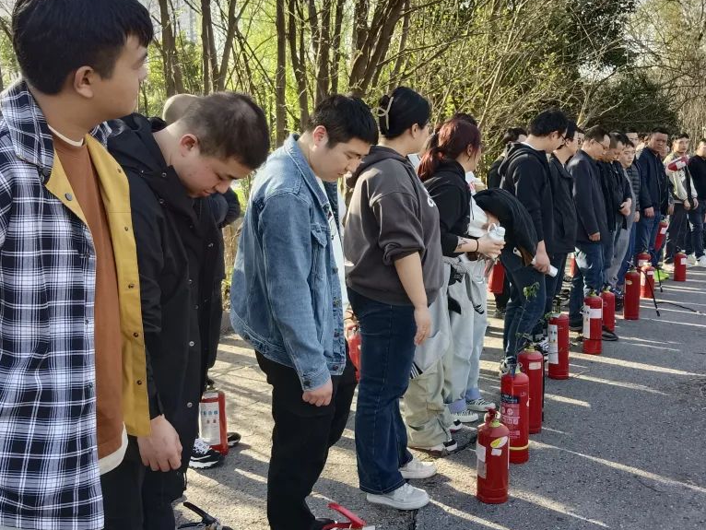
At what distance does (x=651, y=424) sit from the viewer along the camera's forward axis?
16.7 ft

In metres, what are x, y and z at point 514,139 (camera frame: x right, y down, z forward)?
(1.81, -1.41, 7.88)

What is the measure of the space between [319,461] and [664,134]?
29.8ft

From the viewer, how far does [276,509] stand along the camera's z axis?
124 inches

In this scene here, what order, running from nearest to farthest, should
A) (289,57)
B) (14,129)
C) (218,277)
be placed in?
(14,129) < (218,277) < (289,57)

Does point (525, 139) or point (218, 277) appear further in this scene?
point (525, 139)

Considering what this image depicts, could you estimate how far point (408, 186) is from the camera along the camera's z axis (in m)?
3.60

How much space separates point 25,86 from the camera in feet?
5.48

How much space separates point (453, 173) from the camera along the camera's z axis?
15.1ft

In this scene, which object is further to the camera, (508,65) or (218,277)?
(508,65)

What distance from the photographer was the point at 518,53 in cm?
919

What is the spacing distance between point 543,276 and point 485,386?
106cm

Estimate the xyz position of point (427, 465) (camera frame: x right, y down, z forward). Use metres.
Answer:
(0.45, 1.21, 4.34)

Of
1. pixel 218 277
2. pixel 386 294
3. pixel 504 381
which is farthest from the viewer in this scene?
pixel 504 381

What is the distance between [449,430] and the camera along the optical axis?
4803mm

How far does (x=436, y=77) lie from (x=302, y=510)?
6.76 metres

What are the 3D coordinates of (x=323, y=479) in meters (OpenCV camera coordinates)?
(-0.17, 1.27, 4.28)

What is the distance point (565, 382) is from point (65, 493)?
201 inches

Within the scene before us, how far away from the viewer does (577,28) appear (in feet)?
49.3

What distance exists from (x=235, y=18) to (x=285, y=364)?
5.03 meters

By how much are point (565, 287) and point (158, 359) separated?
8.08 meters

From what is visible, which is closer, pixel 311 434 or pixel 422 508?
pixel 311 434

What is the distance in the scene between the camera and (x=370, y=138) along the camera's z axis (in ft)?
9.97
